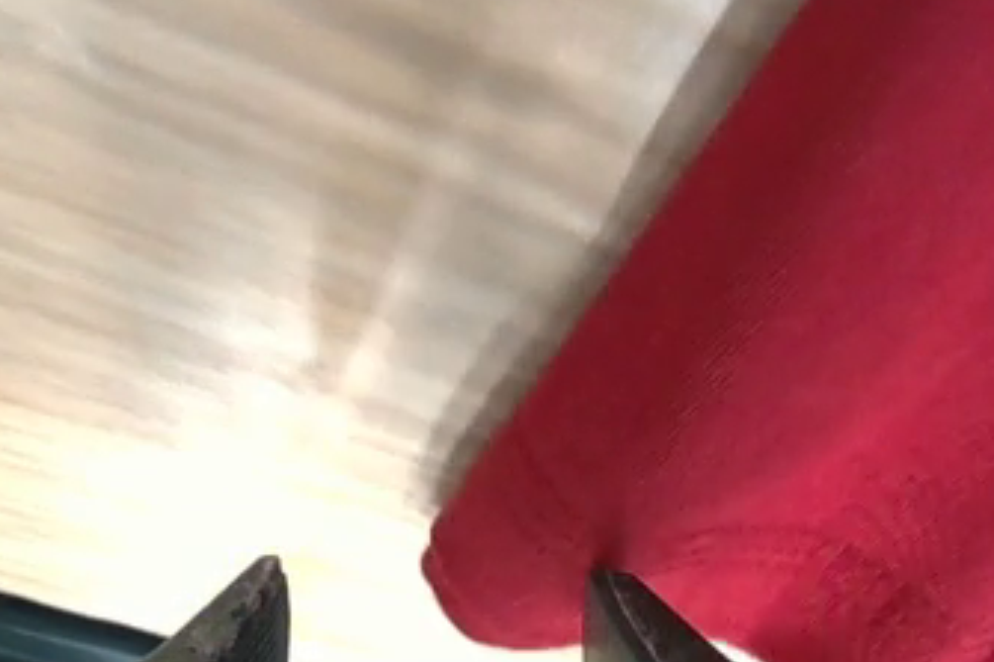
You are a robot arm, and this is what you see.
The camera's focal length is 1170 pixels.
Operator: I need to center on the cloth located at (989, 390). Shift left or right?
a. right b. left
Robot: a. right
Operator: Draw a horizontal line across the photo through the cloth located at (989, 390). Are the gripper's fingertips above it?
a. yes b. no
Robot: b. no
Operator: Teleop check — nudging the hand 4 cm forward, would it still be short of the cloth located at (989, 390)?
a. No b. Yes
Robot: a. No
